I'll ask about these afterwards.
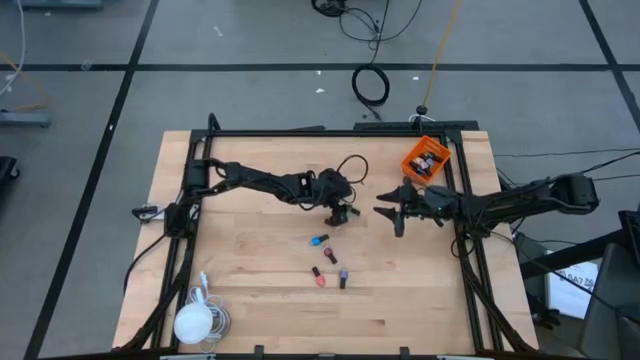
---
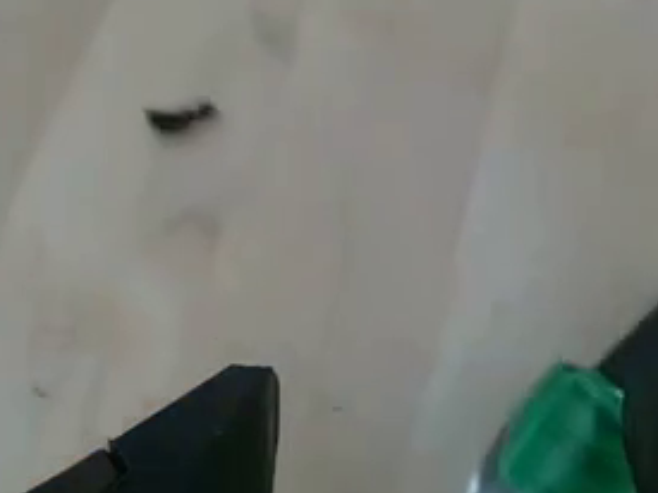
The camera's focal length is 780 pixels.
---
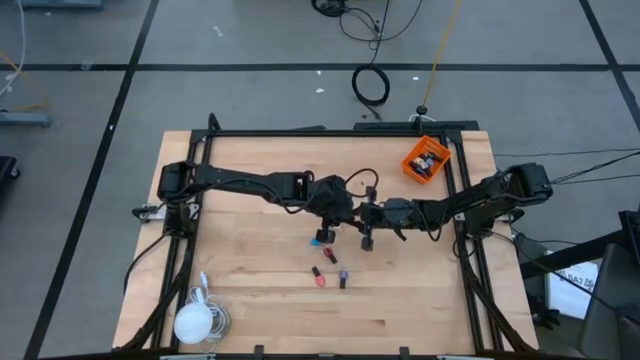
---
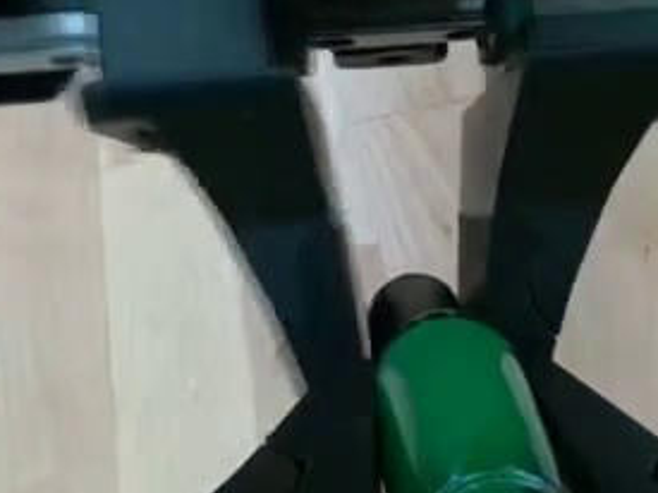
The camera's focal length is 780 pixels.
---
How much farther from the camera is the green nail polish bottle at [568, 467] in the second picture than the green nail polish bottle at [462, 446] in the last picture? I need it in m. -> 0.048 m
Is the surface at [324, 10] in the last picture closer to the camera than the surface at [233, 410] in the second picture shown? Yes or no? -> no
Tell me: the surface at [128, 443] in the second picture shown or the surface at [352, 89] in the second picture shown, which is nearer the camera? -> the surface at [128, 443] in the second picture shown
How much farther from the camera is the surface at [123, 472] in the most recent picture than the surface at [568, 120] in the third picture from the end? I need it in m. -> 0.087 m
